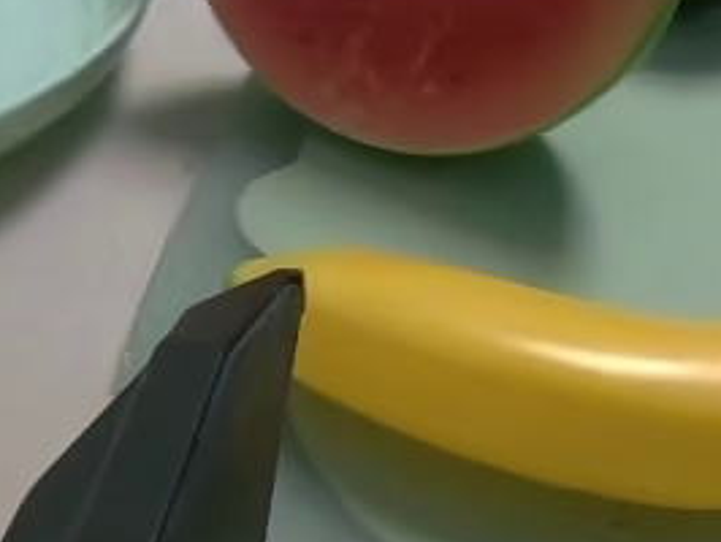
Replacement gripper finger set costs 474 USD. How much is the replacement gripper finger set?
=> The replacement finger set costs 474 USD.
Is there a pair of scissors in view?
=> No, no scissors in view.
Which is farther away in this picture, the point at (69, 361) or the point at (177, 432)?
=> point at (69, 361)
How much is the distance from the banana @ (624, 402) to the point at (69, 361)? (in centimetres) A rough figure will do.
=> 12
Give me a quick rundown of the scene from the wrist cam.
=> A shiny yellow banana lies across a pale green surface, with a cut watermelon piece behind it. A dark gripper finger reaches in from the lower left, close to the banana's tip. The rim of a pale green dish shows in the top left corner over a light tabletop.
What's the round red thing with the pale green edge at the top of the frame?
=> It looks like a cut piece of watermelon, probably a toy one.
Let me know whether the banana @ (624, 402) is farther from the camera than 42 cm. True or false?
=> false
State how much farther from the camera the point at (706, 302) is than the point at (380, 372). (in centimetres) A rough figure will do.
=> 5
